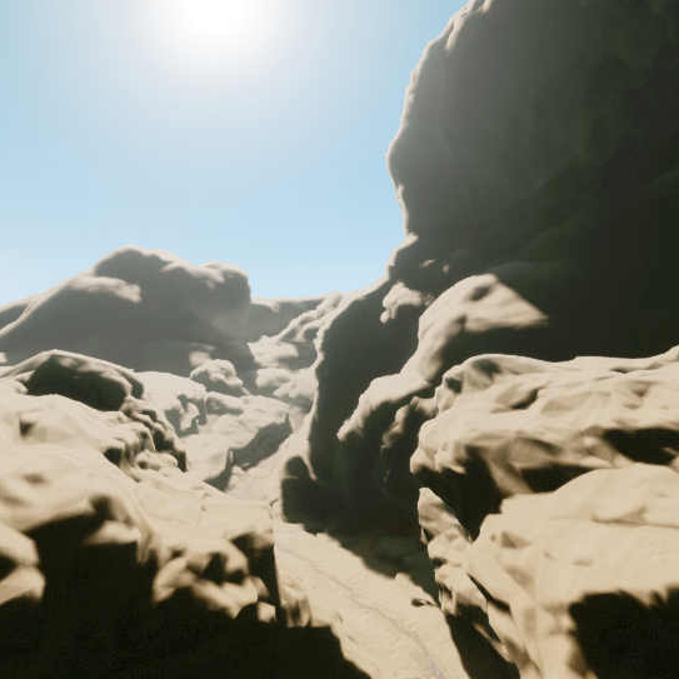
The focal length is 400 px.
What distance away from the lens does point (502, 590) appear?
29.9 feet

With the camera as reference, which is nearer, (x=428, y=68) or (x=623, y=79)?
(x=623, y=79)

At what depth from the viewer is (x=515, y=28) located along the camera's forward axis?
29541 mm

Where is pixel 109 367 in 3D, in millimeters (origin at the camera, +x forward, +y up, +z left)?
(13961, -961, 8147)

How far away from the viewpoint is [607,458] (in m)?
10.7

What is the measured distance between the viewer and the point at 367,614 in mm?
20255

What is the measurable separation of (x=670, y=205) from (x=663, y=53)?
43.7ft

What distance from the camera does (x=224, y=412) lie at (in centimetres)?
5619

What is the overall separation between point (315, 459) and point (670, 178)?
33.8 m

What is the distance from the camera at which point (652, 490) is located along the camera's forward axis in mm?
9205

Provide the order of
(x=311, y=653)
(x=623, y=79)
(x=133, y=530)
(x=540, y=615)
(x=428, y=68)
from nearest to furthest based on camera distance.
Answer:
(x=133, y=530) → (x=540, y=615) → (x=311, y=653) → (x=623, y=79) → (x=428, y=68)

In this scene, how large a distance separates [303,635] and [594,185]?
1307 inches

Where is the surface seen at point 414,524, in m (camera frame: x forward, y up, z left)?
(28.70, -12.99, -5.25)

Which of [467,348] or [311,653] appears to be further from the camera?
[467,348]

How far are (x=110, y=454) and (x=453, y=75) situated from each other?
1447 inches

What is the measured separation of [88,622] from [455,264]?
3115 centimetres

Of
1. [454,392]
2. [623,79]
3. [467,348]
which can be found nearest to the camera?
[454,392]

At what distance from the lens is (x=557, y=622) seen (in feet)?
26.2

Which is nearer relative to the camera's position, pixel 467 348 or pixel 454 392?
pixel 454 392

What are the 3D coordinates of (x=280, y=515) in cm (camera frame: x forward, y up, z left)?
(3701, -1612, 543)

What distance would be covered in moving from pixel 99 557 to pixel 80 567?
0.27m

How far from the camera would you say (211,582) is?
8605 mm

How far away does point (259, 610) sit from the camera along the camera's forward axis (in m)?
9.24
